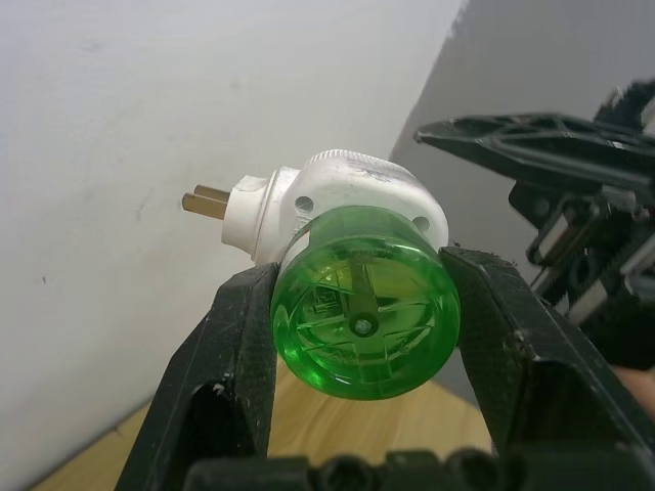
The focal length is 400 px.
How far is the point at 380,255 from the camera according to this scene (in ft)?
0.28

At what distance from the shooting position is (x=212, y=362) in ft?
0.21

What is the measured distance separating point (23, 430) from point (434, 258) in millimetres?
269

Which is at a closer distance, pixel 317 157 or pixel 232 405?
pixel 232 405

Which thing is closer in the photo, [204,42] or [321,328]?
[321,328]

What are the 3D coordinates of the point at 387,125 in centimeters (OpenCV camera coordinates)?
(8.2, -15.4, 52.2)

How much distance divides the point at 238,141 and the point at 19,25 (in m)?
0.14

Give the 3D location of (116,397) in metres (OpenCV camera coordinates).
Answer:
(-0.157, 0.116, 0.301)

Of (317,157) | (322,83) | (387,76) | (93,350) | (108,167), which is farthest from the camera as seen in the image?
(387,76)

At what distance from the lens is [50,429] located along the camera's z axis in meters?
0.26

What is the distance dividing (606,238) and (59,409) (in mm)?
306

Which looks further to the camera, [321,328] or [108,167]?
[108,167]

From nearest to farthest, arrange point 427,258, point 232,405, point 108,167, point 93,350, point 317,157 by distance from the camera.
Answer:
point 232,405 → point 427,258 → point 317,157 → point 108,167 → point 93,350

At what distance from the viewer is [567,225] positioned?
13.9 cm

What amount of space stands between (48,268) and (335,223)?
165 millimetres

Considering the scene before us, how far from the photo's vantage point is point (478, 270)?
0.269 feet

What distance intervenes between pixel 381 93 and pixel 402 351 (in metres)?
0.41

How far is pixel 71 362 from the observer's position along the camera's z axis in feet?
0.79

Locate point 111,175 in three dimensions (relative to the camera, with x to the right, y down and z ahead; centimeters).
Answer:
(-10.5, -3.4, 19.7)

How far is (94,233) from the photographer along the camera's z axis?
0.21 meters

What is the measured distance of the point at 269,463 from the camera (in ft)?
0.18

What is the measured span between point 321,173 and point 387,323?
1.83 inches

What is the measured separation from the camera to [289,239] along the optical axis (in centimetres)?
11.5
